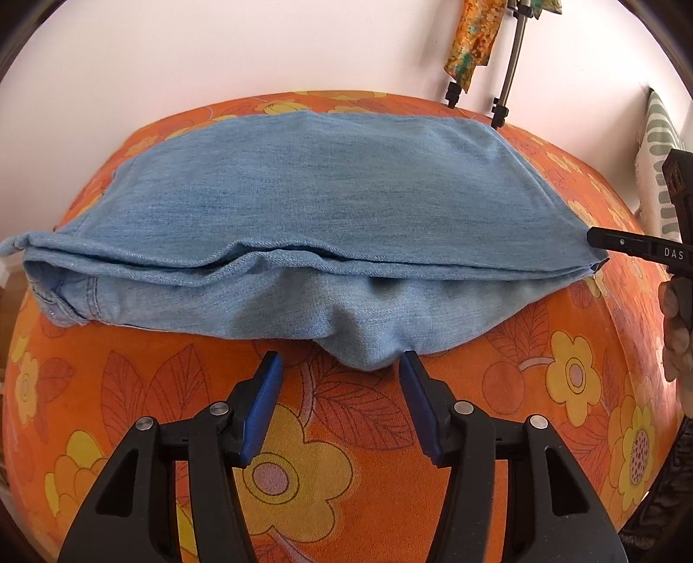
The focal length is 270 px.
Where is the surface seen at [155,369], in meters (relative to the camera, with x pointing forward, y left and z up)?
(0.117, 0.103, -0.045)

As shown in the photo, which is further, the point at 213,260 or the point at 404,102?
the point at 404,102

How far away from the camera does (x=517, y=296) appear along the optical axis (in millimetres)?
143

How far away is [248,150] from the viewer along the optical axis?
0.18m

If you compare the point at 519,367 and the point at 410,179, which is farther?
the point at 410,179

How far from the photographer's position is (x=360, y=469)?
0.327 ft

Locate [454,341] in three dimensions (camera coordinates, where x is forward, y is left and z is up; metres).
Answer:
(0.126, -0.058, -0.027)

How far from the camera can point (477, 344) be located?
136 mm

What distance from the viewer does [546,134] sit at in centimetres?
41.0

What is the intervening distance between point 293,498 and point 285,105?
1.394ft

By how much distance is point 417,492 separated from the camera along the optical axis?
0.09 m

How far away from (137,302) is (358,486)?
141mm

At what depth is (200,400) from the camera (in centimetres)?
11.2

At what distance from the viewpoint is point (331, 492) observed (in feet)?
0.31

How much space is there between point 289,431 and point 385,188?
0.16m

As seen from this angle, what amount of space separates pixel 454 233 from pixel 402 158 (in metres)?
0.09

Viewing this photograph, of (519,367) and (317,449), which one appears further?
(519,367)

